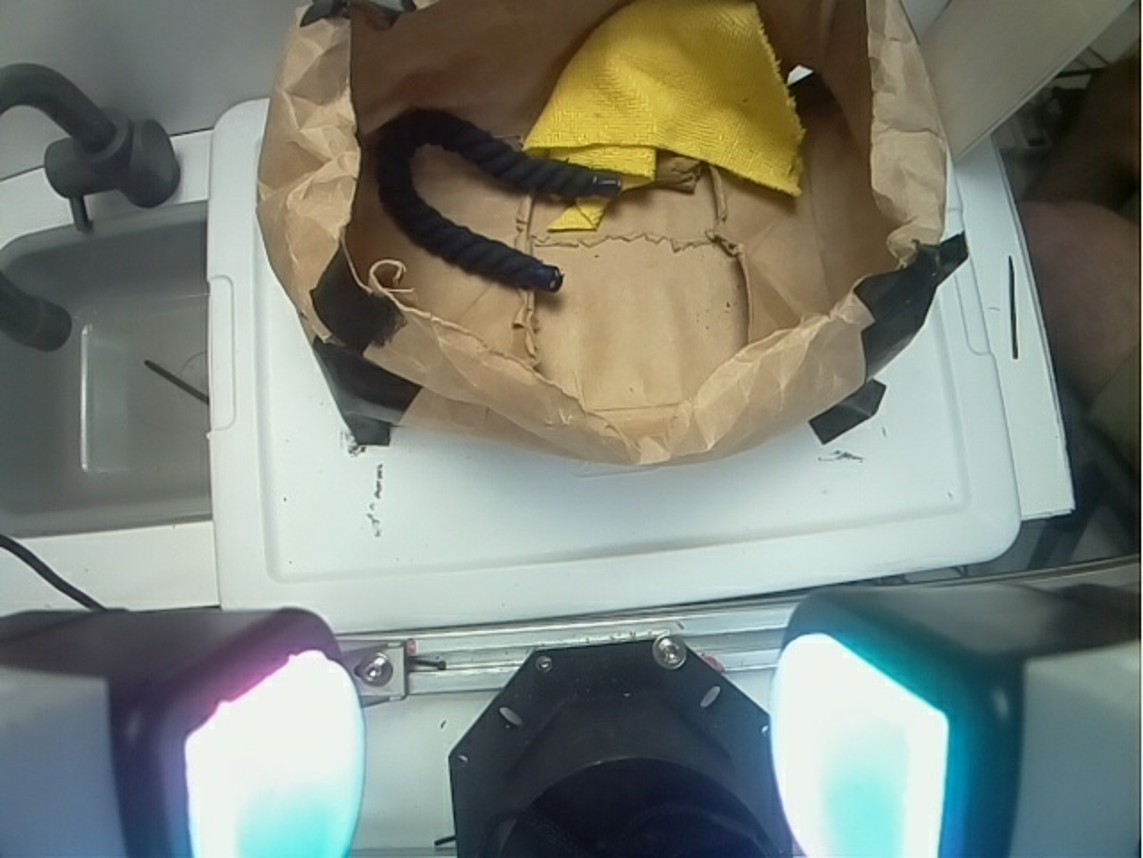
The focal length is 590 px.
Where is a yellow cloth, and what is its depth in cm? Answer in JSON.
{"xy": [675, 75], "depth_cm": 27.1}
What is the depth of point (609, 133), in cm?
28.3
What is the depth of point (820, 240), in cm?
28.2
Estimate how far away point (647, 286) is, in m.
0.302
